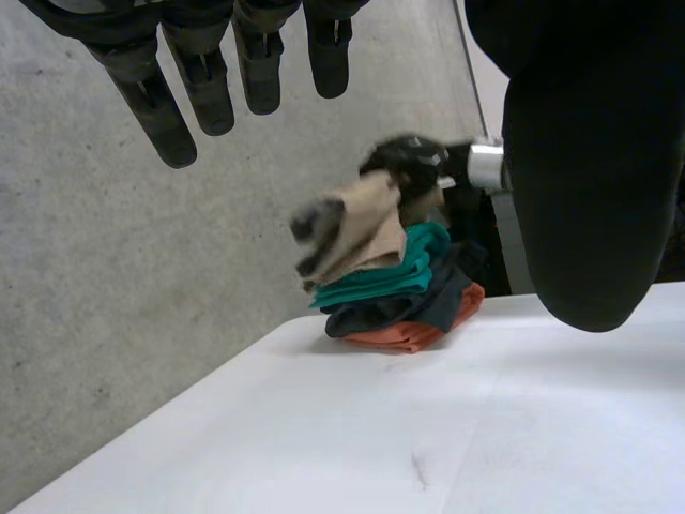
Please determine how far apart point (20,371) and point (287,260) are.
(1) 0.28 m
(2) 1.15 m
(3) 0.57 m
(3)
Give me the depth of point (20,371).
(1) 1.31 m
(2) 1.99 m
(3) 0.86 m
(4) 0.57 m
(4)
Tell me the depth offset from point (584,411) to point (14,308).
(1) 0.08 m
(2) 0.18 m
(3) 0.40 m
(2)
